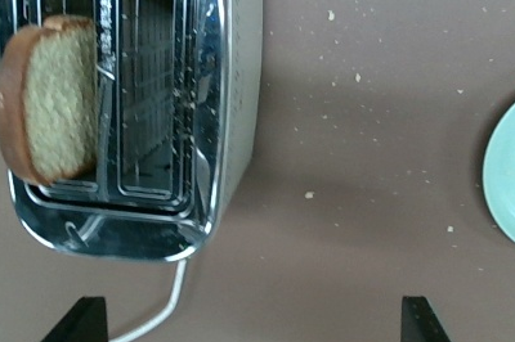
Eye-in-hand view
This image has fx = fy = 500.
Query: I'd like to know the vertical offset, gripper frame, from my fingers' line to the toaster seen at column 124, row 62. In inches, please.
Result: 3.3 in up.
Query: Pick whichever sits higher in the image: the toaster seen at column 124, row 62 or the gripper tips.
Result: The toaster seen at column 124, row 62.
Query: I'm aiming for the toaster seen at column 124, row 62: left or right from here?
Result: Left.
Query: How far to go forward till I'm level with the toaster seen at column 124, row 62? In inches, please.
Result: Roughly 6.7 in.
